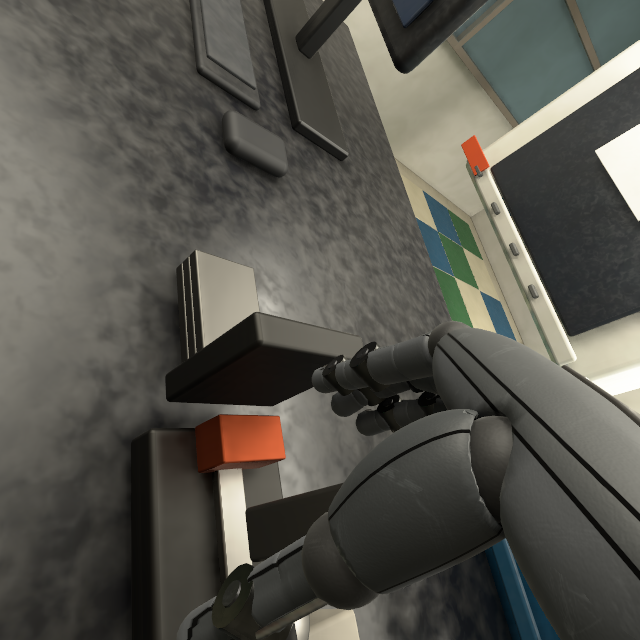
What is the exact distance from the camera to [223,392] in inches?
21.72

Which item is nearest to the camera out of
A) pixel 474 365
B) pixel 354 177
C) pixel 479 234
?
pixel 474 365

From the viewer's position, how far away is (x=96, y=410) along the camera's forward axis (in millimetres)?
541

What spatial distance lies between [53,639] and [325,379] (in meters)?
0.47

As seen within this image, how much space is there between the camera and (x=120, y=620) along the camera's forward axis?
0.47 m

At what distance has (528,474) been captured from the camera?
6.5cm

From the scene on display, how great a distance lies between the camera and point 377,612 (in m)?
0.72

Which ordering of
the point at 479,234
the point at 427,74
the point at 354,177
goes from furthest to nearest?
the point at 479,234, the point at 427,74, the point at 354,177

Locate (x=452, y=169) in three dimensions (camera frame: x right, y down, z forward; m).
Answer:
(1.567, -1.780, 5.021)

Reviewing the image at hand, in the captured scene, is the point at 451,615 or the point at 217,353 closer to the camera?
the point at 217,353

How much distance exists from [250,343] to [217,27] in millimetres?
1077

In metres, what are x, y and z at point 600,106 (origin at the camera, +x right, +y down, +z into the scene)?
(1.522, -1.159, 2.305)

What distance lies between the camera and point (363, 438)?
894 mm

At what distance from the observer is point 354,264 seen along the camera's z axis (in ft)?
3.89

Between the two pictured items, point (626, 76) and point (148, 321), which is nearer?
point (148, 321)

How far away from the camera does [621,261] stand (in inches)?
83.06

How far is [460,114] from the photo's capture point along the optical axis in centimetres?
430.0

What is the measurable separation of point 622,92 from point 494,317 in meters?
2.86

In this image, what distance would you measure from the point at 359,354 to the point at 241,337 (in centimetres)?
31.4

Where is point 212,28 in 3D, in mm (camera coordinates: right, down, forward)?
(-280, -760, 1107)

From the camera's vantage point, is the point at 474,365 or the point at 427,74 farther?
the point at 427,74

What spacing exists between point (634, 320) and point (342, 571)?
8.368 feet

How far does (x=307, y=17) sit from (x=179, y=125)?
1142 millimetres
